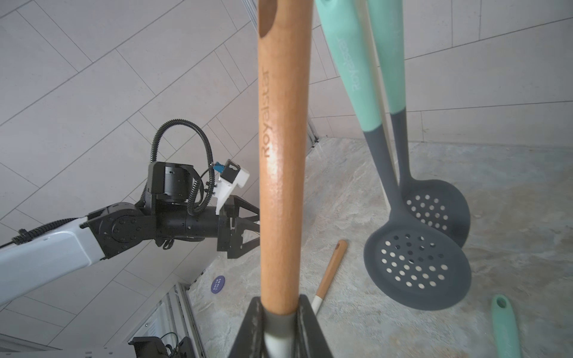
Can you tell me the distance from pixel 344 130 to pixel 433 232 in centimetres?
56.1

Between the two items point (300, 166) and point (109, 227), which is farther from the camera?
point (109, 227)

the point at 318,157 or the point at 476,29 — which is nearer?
the point at 476,29

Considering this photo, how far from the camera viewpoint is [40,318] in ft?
1.73

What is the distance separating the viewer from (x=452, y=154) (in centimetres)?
45.8

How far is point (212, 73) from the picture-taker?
0.63 m

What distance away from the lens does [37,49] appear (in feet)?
1.44

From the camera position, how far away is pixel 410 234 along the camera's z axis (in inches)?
9.30

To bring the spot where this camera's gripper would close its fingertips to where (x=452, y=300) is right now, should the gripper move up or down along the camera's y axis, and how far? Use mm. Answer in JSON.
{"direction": "down", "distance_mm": 62}

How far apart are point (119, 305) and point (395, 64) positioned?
85.3 centimetres

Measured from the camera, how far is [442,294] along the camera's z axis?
22.8cm

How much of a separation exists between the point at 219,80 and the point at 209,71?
1.38 inches

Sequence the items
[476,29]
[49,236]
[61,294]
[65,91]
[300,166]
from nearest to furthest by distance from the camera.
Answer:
1. [300,166]
2. [49,236]
3. [476,29]
4. [65,91]
5. [61,294]

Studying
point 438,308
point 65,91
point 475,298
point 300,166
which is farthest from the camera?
point 65,91

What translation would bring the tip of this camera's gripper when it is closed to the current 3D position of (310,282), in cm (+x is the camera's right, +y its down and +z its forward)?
(7.3, 14.4, 35.3)

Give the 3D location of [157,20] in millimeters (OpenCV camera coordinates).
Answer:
(-318, -419, 533)

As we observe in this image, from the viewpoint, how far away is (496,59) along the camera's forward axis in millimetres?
341

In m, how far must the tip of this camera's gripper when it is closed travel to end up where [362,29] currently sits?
0.16

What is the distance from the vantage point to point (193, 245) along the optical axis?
706 mm

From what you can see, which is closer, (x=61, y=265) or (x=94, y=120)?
(x=61, y=265)

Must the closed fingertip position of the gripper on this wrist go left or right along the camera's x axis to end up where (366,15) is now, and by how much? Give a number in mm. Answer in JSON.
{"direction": "right", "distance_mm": 55}

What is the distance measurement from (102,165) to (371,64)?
2.182ft

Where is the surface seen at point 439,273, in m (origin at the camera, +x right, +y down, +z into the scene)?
(0.185, 0.088, 0.228)

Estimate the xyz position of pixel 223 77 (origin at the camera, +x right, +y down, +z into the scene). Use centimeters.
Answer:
(-17.5, -33.6, 64.5)

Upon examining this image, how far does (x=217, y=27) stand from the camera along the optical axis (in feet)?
1.99

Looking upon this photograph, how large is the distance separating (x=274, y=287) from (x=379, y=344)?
1.171 feet

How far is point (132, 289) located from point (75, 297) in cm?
13.2
